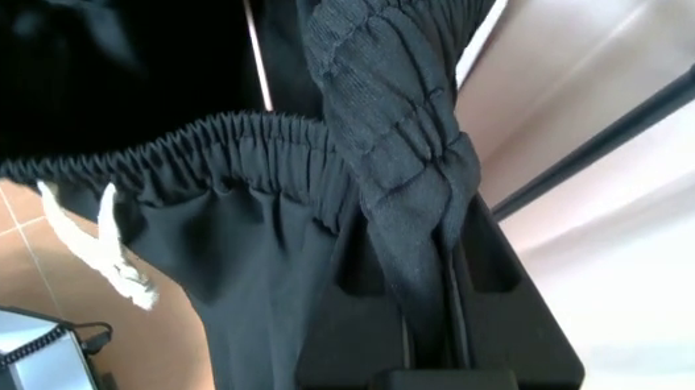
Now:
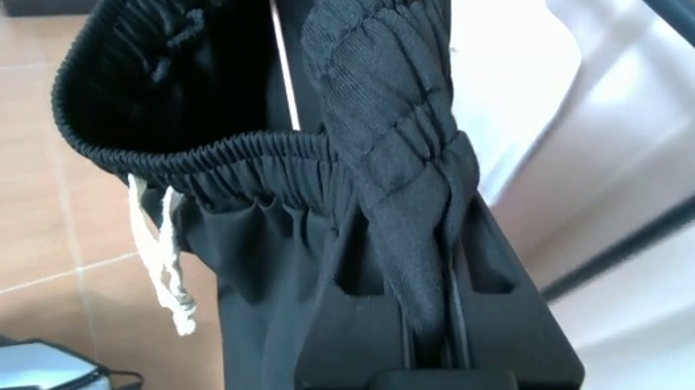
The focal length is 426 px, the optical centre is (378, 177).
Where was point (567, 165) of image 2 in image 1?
[521, 68]
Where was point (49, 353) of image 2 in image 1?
[3, 317]
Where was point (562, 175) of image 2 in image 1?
[516, 80]
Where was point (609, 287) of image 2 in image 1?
[564, 188]
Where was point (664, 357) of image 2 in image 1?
[613, 248]
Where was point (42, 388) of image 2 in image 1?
[4, 351]
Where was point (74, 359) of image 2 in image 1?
[32, 319]
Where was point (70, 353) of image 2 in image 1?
[27, 314]
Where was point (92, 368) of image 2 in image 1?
[55, 325]
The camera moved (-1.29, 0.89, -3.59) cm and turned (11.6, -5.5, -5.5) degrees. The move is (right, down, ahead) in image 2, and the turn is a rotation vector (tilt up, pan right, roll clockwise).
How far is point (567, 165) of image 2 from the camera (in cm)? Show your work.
Same point in image 1: (521, 68)
Lens distortion: small
Without the rotation = (521, 68) rotated by (-11.6, 5.5, 5.5) degrees = (569, 170)
Parallax in y = 170 − 165 = 5 px, too small to triangulate
Depth ≈ 72.3 cm
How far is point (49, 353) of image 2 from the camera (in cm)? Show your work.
Same point in image 1: (3, 317)
Lens distortion: too large to triangulate
Depth ≈ 80.0 cm
